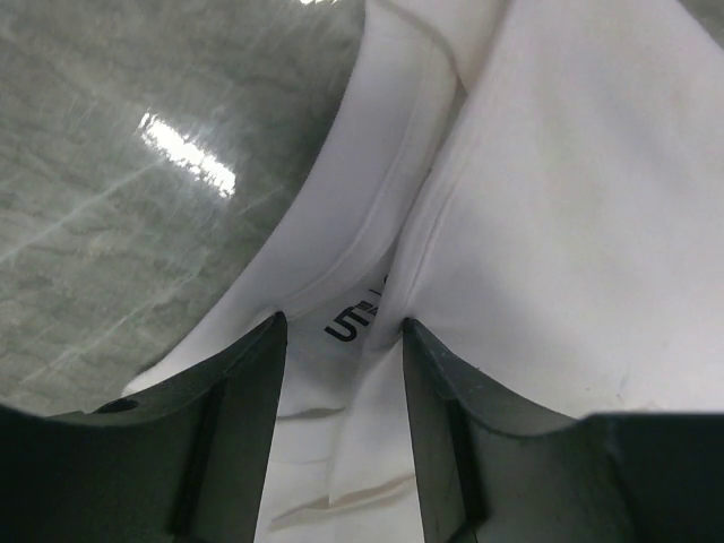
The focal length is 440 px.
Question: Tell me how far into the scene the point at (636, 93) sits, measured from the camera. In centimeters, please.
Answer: Around 12.4 centimeters.

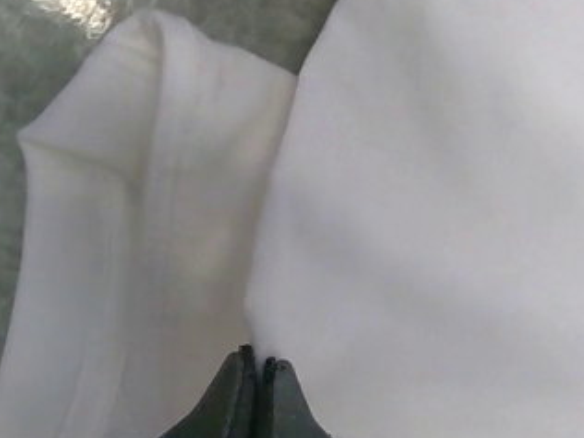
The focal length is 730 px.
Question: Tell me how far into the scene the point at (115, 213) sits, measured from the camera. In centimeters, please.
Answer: Around 18.2 centimeters.

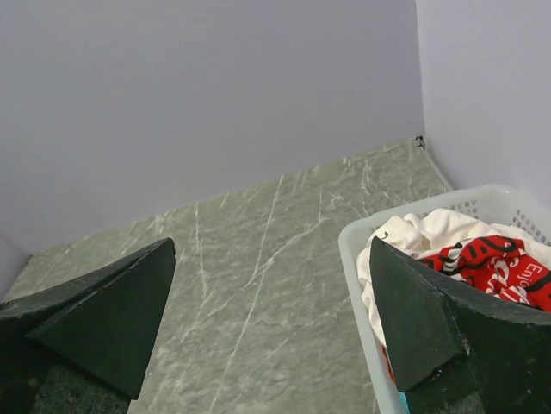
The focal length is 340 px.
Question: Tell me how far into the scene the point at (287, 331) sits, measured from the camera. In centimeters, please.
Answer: Around 54.6 centimeters.

